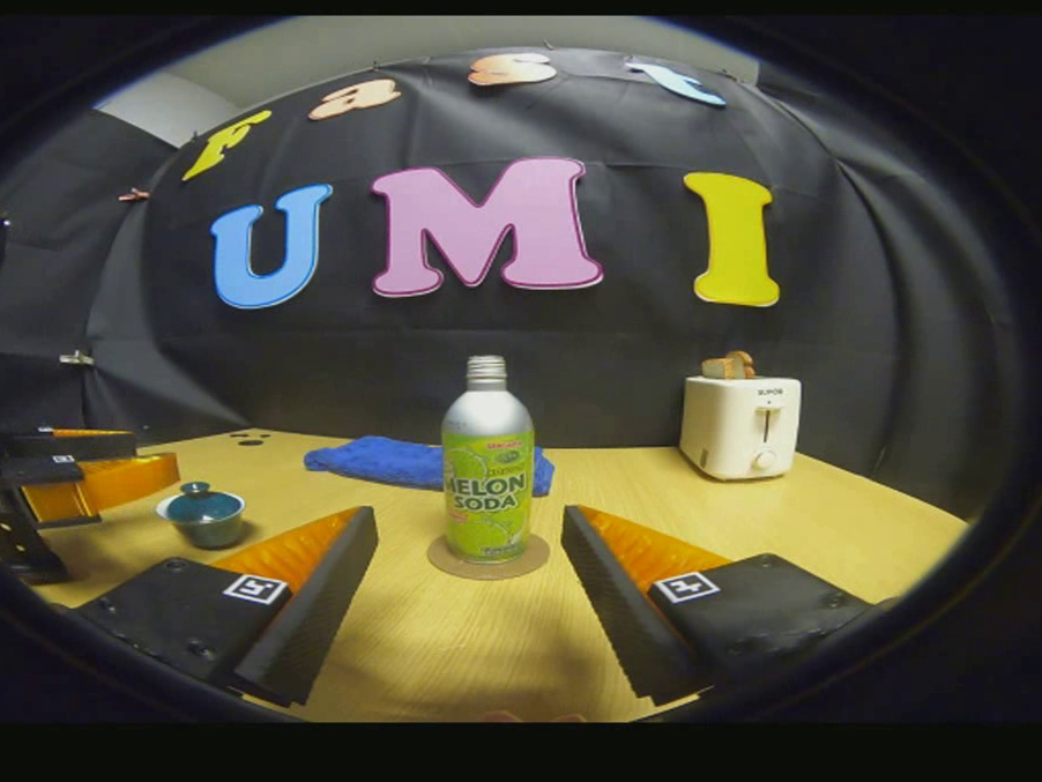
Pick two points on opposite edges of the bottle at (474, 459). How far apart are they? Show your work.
Real size ≈ 6.7 cm
Edge pixels: (443, 459), (533, 459)
Size in the image = 533 - 443 = 90 px
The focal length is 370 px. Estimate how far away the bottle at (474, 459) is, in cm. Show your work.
Depth = focal length · real size / size in the image = 370 · 6.7 / 90 = 27.5 cm
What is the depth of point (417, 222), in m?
0.58
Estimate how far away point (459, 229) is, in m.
0.57
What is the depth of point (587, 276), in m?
0.55
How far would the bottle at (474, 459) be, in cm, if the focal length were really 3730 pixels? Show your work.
Depth = focal length · real size / size in the image = 3730 · 6.7 / 90 = 277.7 cm
